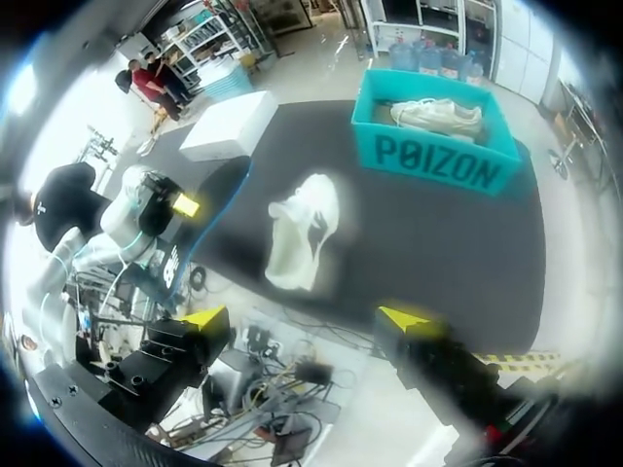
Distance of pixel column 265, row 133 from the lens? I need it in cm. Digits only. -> 69.5
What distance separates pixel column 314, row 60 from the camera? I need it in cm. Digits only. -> 221.6
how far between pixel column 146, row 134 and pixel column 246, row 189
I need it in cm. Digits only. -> 472.2
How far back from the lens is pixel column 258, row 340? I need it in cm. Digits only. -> 107.6
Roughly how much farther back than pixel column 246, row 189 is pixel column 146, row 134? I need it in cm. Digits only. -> 253.2
